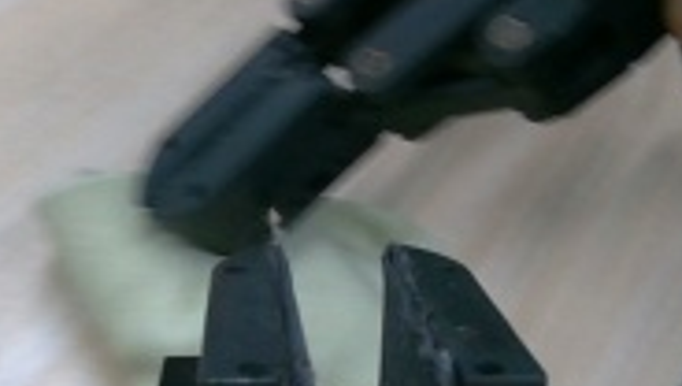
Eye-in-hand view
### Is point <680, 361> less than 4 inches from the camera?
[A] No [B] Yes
A

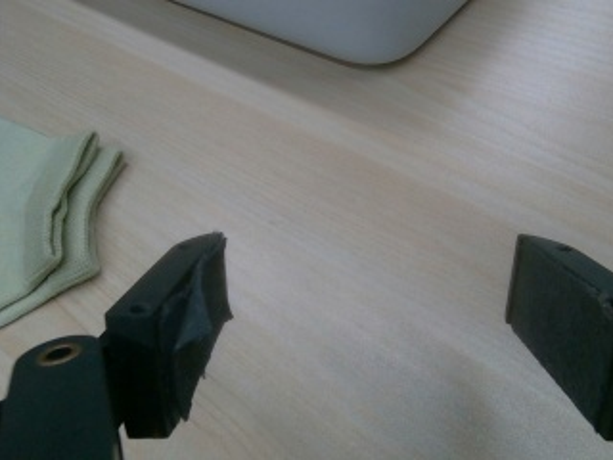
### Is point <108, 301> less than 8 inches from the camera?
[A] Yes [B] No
A

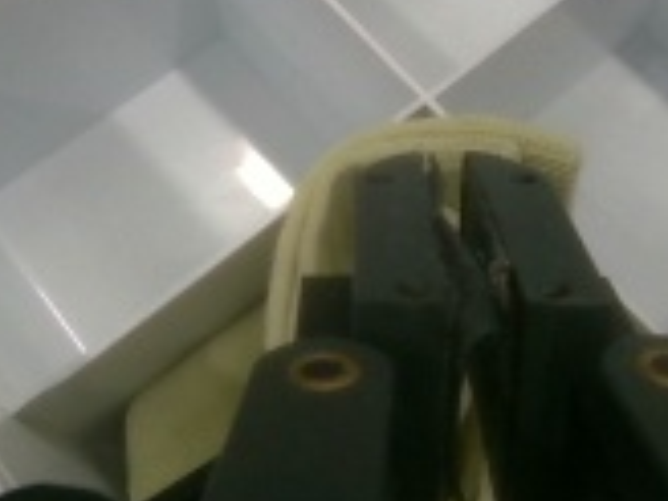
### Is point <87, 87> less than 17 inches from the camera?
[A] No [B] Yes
B

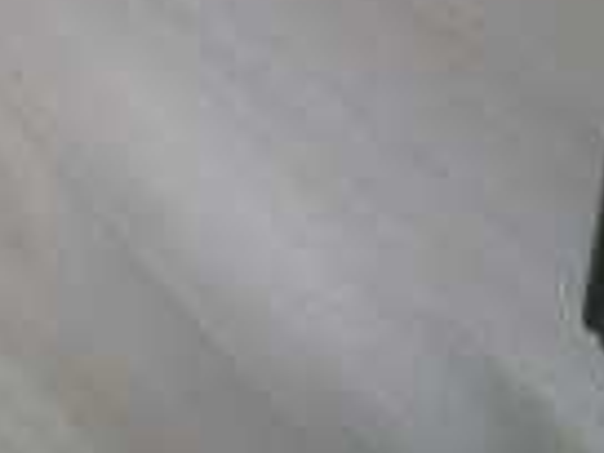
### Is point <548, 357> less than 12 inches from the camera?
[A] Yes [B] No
A

